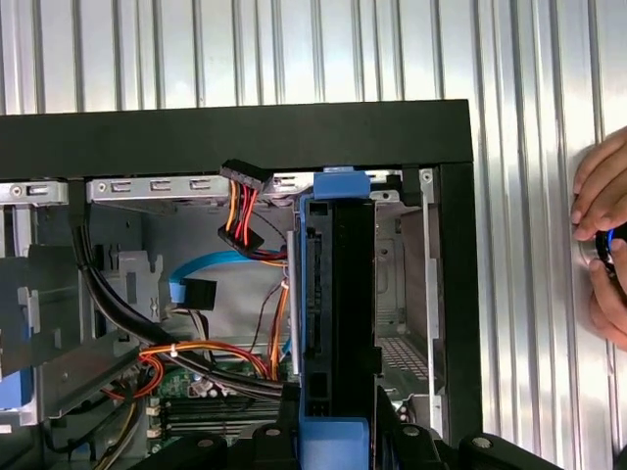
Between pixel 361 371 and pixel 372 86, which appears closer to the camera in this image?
pixel 361 371

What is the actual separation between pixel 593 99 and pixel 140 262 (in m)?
0.463

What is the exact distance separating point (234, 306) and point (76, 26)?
1.068 ft

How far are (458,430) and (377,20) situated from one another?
375mm

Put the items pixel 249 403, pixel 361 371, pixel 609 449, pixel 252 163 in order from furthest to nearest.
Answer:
pixel 609 449
pixel 249 403
pixel 252 163
pixel 361 371

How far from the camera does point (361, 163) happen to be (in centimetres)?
21.1

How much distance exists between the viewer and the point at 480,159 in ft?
1.284

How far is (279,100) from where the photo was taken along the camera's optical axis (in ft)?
1.280

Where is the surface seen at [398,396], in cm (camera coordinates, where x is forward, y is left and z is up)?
(22.8, -5.0, -9.3)

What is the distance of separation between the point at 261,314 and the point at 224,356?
0.171 feet

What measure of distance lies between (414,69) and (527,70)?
11.5 cm

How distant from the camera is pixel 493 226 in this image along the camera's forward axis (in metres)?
0.389

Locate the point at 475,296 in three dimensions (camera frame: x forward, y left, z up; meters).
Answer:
(0.211, -0.088, -0.031)

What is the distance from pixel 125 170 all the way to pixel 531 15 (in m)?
0.418

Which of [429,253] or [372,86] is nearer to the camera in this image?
[429,253]

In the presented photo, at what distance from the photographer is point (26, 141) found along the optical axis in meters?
0.210

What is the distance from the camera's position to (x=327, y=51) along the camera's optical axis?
15.37 inches

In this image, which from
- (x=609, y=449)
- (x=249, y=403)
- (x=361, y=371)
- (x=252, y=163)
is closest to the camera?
(x=361, y=371)

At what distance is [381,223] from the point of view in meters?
0.381

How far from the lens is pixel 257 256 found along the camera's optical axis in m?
0.257

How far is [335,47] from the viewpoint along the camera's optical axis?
39.0cm

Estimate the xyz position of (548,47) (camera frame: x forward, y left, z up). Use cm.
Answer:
(39.0, -23.9, 19.5)

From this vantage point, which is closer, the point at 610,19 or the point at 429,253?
the point at 429,253
